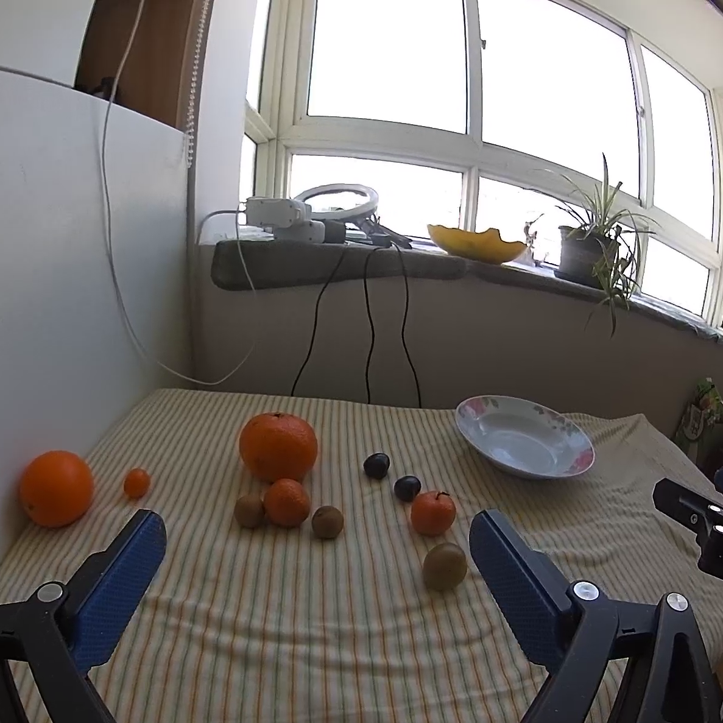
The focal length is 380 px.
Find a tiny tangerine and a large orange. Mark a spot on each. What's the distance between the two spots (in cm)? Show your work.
Tiny tangerine: at (137, 482), depth ~ 30.0 cm
Large orange: at (279, 446), depth ~ 32.1 cm
Offset across the image ~ 13.1 cm
Depth offset = 32.1 - 30.0 = 2.1 cm
Distance = sqrt(offset across the image**2 + depth offset**2) = sqrt(13.1**2 + 2.1**2) = 13.3 cm
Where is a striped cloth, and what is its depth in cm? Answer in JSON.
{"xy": [293, 661], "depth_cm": 18.0}
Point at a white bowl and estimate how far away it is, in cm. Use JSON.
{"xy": [523, 438], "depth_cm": 41.7}
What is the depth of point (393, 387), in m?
0.640
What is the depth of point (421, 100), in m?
0.974
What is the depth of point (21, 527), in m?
0.238
